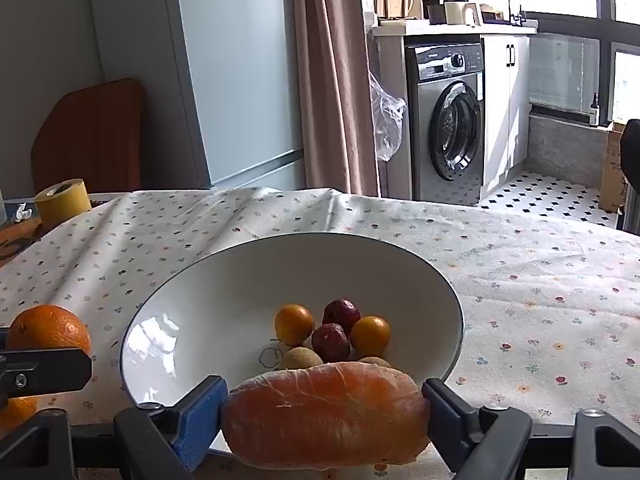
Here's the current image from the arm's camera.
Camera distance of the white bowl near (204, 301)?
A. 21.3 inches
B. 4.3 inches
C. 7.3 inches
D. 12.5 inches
D.

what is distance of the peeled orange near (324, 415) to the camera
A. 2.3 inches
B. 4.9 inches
B.

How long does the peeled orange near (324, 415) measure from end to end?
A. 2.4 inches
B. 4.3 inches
A.

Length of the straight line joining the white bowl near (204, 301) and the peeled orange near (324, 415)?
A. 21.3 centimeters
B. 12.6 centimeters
A.

